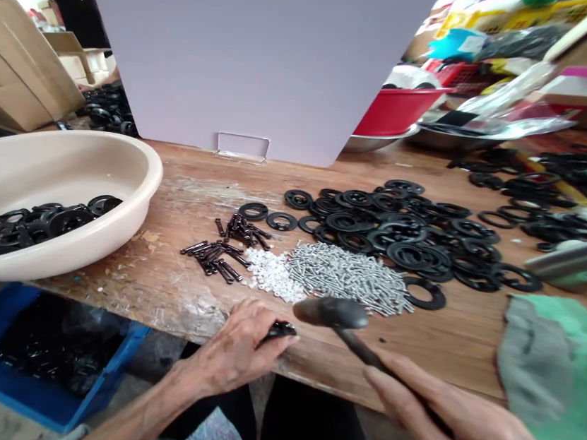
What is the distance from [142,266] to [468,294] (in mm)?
492

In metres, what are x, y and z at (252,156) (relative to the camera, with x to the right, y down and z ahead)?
(-0.116, -0.246, 0.640)

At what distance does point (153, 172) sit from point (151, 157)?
1.80 inches

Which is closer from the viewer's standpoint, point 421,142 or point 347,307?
point 347,307

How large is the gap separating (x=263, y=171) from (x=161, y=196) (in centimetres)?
27.9

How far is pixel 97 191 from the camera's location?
34.7 cm

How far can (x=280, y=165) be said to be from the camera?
2.050 feet

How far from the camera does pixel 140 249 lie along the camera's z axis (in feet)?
1.034

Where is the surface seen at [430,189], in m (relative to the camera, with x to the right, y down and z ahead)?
(0.299, -0.099, 0.700)

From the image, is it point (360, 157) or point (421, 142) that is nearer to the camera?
point (360, 157)

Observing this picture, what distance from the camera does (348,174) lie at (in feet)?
2.191

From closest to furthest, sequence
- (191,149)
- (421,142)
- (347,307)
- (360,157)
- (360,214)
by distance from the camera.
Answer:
(347,307)
(360,214)
(191,149)
(360,157)
(421,142)

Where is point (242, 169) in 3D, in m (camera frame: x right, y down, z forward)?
(-0.130, -0.174, 0.570)

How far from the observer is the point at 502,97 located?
3.409 ft

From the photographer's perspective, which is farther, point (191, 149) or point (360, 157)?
point (360, 157)

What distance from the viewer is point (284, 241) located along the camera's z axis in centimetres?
42.2

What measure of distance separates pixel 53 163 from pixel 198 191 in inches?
12.19

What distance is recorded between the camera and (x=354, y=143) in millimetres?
696

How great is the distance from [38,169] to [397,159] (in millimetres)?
923

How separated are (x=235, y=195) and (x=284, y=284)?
262mm

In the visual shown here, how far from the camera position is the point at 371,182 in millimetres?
658

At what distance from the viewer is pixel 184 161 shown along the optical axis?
1.778 ft

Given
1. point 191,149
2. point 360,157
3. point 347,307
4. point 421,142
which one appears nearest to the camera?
point 347,307
